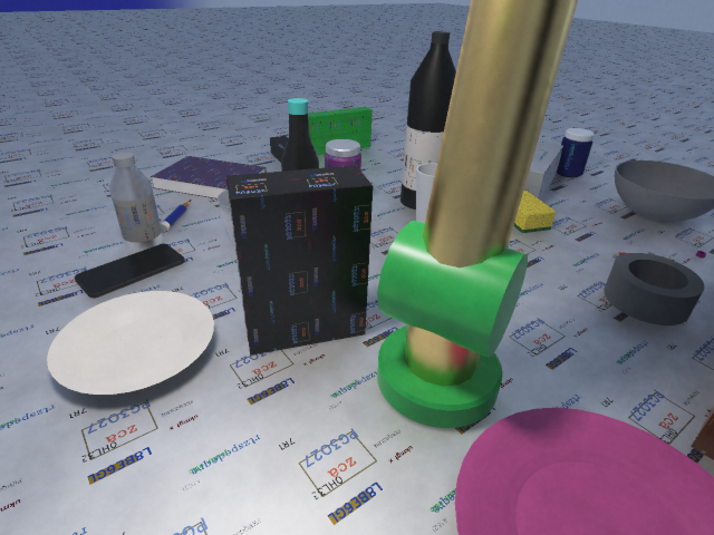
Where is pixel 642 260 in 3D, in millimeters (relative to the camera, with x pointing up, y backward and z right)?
(11, -697, 425)

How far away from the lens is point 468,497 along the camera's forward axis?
409 mm

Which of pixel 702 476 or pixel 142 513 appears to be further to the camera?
pixel 702 476

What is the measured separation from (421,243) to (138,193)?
1.611 ft

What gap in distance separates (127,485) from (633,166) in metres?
1.056

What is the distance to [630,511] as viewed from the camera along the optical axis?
1.364ft

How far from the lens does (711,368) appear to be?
1.888 ft

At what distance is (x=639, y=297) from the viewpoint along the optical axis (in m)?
0.638

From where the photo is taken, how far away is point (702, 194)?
3.065ft

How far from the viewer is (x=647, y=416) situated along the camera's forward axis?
510mm

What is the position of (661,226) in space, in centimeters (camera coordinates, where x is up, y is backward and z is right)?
(7.8, -89.4, 58.1)

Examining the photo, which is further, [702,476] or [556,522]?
[702,476]

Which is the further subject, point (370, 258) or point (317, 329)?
point (370, 258)

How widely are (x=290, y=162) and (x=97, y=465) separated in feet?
1.538

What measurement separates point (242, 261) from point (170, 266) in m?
0.278

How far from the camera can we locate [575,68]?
2.313 metres

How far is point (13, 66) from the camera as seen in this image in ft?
6.411
